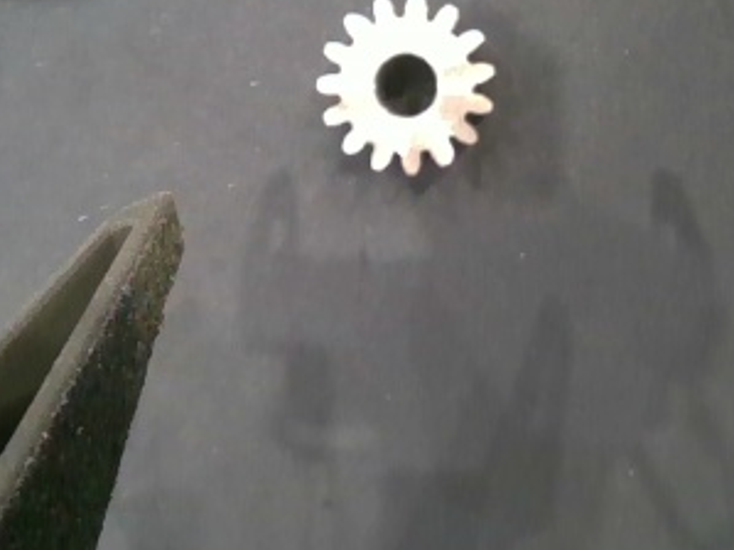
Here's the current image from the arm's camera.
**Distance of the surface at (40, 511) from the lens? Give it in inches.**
approx. 3.2 inches

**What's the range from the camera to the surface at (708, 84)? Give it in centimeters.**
approx. 20.1 centimeters

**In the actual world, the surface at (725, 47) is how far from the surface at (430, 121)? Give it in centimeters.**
approx. 8.0 centimeters

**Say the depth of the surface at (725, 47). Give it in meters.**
approx. 0.199 meters

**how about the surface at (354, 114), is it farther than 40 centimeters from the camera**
no

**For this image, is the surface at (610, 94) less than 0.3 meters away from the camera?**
yes

